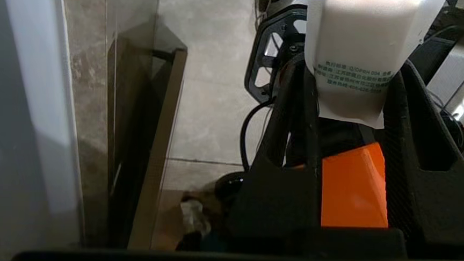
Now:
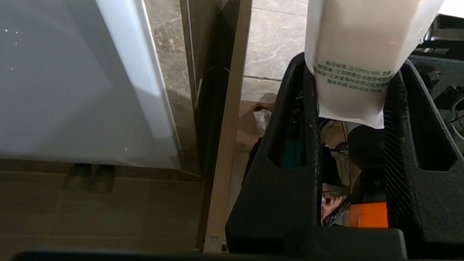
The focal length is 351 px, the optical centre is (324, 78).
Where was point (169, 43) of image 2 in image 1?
[89, 74]
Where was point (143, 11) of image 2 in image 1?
[64, 31]
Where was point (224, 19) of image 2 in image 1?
[153, 90]
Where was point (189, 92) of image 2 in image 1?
[106, 147]
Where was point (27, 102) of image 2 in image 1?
out of view
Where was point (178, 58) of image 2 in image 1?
[97, 94]
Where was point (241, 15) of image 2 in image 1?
[173, 81]
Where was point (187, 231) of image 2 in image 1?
out of view
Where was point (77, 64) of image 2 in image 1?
out of view
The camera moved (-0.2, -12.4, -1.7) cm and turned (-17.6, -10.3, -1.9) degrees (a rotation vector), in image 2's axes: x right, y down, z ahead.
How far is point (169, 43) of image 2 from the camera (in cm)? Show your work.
Match in image 1: (89, 74)
Lens distortion: small
Corrected for the turn = (89, 74) rotated by (17.6, 10.3, 1.9) degrees = (164, -39)
Shift in y = -39 − 43 = -82 px
Pixels from centre = -39 − 78 = -117 px
Depth = (focal length × move down − pixels from centre × move ahead) / shift = (351 × (-12.4) − (-117) × (-1.7)) / (-82) = (-4352.4 − 198.9) / (-82) = -4551.3 / (-82) = 55.5 cm
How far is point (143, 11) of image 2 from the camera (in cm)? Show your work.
Match in image 1: (64, 31)
Lens distortion: too large to triangulate
Depth by eye ≈ 49.4 cm
